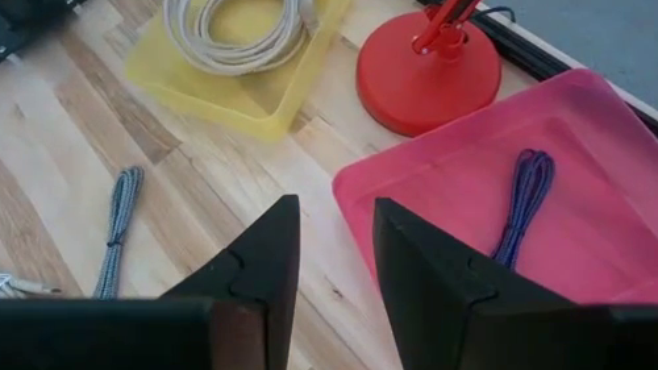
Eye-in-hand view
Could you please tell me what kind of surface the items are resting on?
They are resting on a light wooden surface with a striped plank pattern.

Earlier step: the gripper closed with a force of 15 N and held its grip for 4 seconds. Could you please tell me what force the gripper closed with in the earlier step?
The gripper closed with a force of 15 N.

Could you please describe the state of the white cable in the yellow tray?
Coiled in a loop

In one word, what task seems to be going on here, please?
Sorting

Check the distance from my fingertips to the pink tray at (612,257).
approx 0.374m

